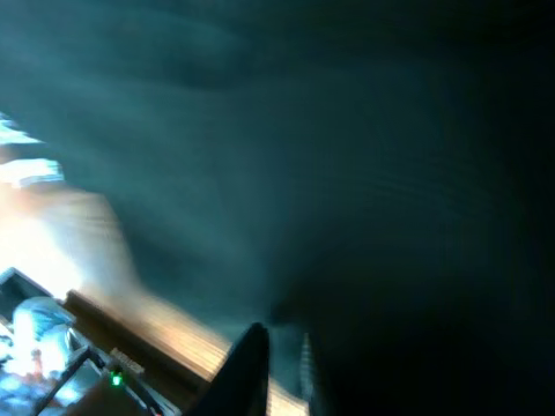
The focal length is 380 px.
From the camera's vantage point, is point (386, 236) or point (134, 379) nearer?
point (386, 236)

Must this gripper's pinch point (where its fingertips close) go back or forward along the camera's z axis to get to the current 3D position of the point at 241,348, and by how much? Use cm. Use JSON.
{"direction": "back", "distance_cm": 1.8}

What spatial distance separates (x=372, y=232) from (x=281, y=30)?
58 millimetres

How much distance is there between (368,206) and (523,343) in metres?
0.053

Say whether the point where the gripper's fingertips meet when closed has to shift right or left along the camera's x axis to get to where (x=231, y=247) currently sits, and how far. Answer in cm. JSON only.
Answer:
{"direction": "left", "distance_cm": 2.0}

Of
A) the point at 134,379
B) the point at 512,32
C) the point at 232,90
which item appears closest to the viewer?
the point at 512,32

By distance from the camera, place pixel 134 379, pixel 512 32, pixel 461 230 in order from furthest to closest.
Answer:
pixel 134 379
pixel 461 230
pixel 512 32

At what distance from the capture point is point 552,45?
0.061 m

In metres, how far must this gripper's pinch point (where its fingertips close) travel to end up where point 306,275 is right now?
0.039

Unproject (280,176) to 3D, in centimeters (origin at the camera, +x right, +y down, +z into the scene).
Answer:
(0.1, -1.0, 11.5)

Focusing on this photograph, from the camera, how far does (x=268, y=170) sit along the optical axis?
11.8 cm

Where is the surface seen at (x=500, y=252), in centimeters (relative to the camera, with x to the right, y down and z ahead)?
(5.2, 1.0, 8.5)

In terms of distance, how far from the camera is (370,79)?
82mm

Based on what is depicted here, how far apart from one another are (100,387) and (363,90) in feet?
1.104

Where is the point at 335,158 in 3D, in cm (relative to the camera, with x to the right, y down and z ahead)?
(1.6, -1.3, 9.9)

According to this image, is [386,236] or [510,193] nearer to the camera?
[510,193]

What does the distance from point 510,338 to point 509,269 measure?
0.073 ft

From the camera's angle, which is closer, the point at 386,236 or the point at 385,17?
the point at 385,17

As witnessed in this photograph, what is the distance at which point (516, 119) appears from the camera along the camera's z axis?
0.069 metres

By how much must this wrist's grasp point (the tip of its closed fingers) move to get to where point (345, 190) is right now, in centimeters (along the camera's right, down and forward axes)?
(1.7, -3.9, 0.7)

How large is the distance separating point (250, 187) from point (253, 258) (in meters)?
0.033

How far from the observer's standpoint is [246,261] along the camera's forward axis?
0.151 m

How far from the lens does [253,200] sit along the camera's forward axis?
129 millimetres

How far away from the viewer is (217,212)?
0.482 ft

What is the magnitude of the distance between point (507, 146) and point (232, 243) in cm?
10.4

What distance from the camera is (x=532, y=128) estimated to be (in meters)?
0.069

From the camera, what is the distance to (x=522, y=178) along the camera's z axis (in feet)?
0.244
